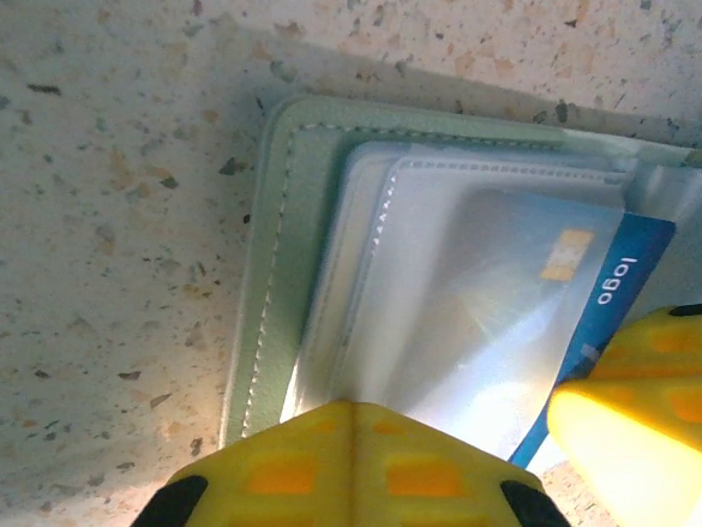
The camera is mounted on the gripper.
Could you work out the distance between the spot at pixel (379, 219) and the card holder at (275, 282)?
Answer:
Straight line: 2.0 centimeters.
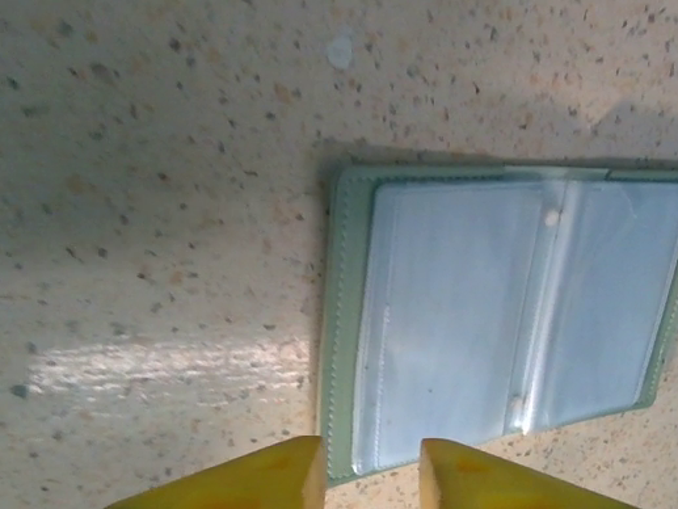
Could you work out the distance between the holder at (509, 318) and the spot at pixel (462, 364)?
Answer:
Straight line: 2.3 centimeters.
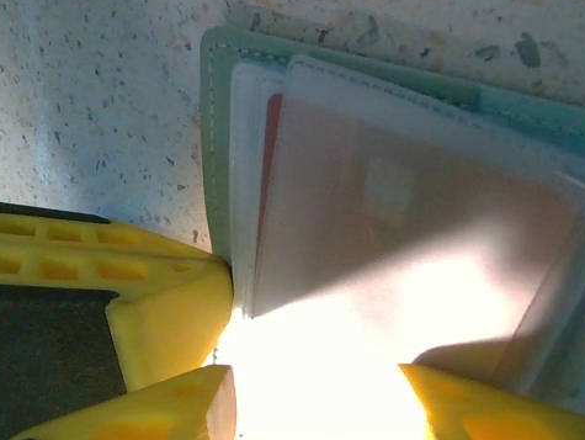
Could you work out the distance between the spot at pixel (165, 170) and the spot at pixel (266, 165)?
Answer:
Straight line: 5.0 centimeters.
